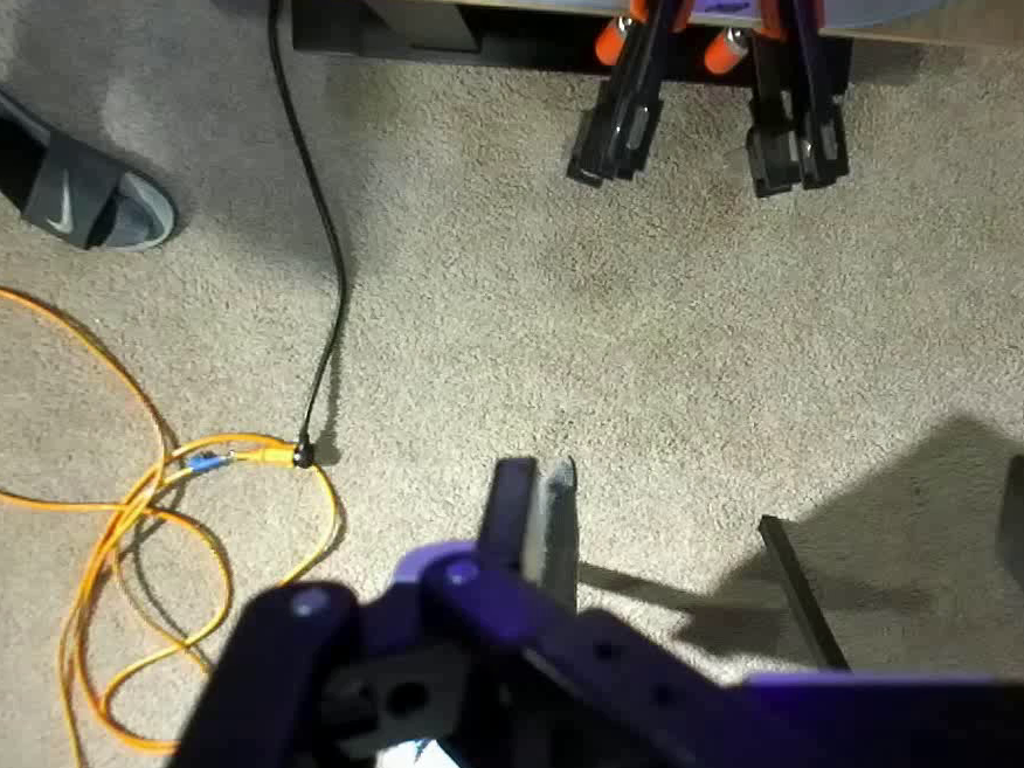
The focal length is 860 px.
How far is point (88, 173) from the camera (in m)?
1.050
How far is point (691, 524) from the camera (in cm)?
131.5
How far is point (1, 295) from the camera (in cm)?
114.4
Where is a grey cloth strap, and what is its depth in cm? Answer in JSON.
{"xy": [78, 175], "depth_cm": 104.5}
